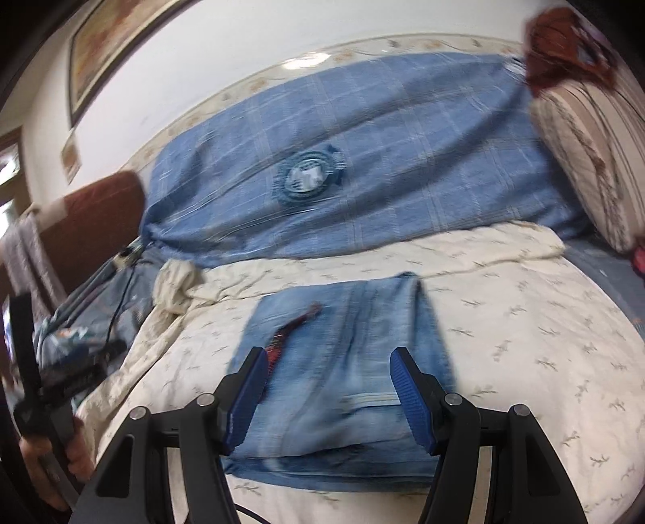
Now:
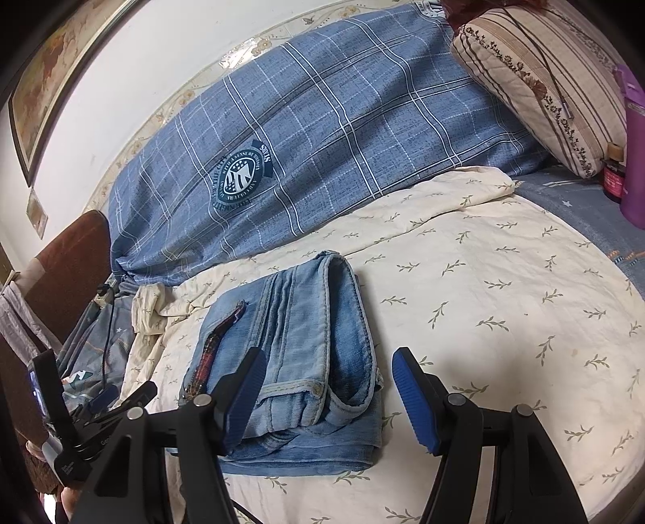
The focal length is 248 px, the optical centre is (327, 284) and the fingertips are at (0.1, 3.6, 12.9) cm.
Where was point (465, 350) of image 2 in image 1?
[525, 383]
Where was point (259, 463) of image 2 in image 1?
[312, 476]
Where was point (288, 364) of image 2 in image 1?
[376, 376]
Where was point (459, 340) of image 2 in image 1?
[520, 374]
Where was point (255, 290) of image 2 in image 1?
[332, 294]
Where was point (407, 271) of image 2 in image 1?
[473, 307]
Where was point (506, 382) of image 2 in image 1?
[555, 413]
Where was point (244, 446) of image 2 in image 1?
[305, 457]
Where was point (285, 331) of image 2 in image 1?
[364, 341]
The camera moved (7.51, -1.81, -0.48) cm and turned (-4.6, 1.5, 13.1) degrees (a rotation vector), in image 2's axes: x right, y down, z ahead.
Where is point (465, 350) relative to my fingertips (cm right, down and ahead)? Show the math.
Same point in image 1: (525, 383)
Lens distortion: too large to triangulate
Depth ~ 16.6 cm
Right of the camera ~ 10.7 cm
Down from the camera ~ 5.1 cm
Offset = (right, down, depth) - fingertips = (10.7, 5.1, 16.6) - (0.1, 3.6, 12.9) = (10.6, 1.5, 3.7) cm
Is that point where the fingertips would close? no
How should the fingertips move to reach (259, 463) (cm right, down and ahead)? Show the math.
Same point in image 1: (312, 476)
Lens distortion: too large to triangulate
Depth ~ 16.5 cm
Right of the camera ~ -5.8 cm
Down from the camera ~ 15.3 cm
Offset = (right, down, depth) - fingertips = (-5.8, 15.3, 16.5) - (0.1, 3.6, 12.9) = (-5.9, 11.7, 3.6) cm
Is that point where the fingertips would close? no
